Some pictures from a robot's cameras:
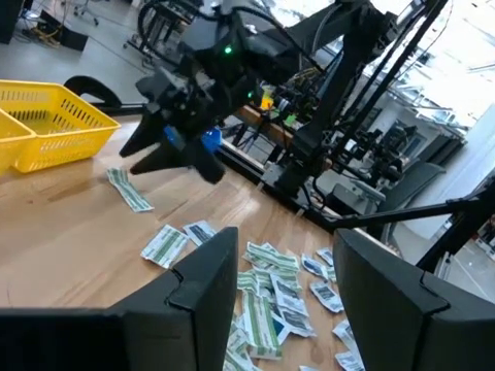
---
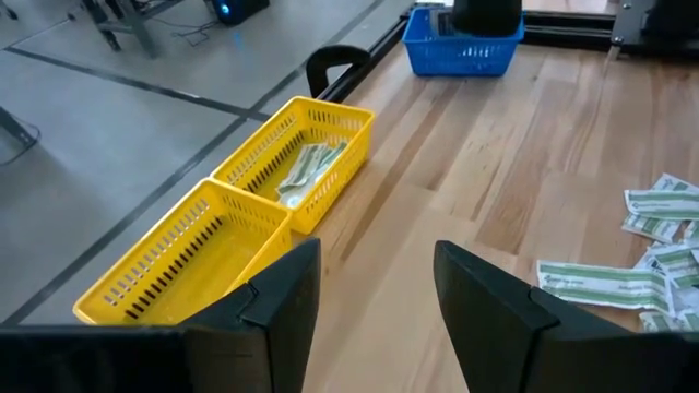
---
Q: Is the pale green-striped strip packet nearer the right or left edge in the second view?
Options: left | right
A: right
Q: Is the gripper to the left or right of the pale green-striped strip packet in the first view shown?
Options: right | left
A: right
